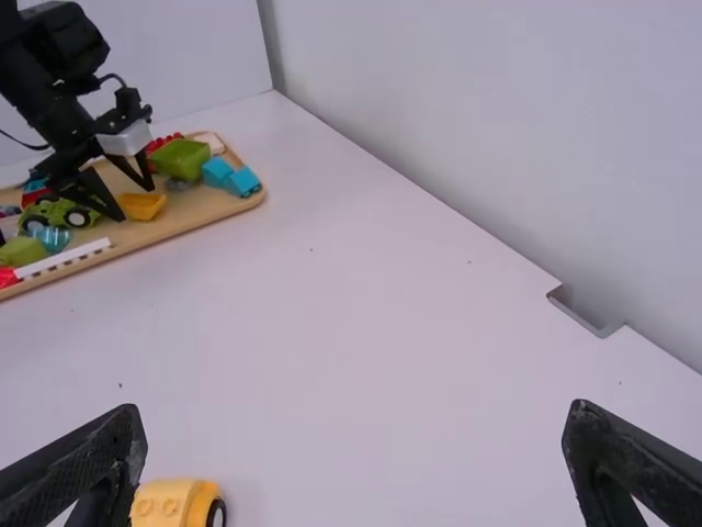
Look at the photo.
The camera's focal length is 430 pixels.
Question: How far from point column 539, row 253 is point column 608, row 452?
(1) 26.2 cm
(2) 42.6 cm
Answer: (2) 42.6 cm

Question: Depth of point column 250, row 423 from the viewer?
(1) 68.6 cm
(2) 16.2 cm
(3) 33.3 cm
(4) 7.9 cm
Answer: (3) 33.3 cm

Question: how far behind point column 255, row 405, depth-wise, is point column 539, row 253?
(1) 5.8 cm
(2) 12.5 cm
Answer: (2) 12.5 cm

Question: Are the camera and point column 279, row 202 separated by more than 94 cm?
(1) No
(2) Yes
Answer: (1) No

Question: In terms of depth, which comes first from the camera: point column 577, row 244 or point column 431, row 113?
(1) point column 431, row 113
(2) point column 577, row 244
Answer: (2) point column 577, row 244

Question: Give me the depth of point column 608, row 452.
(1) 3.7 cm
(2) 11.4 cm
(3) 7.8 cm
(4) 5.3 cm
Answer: (3) 7.8 cm

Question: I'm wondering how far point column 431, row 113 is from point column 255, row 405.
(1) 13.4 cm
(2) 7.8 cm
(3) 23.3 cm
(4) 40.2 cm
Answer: (4) 40.2 cm

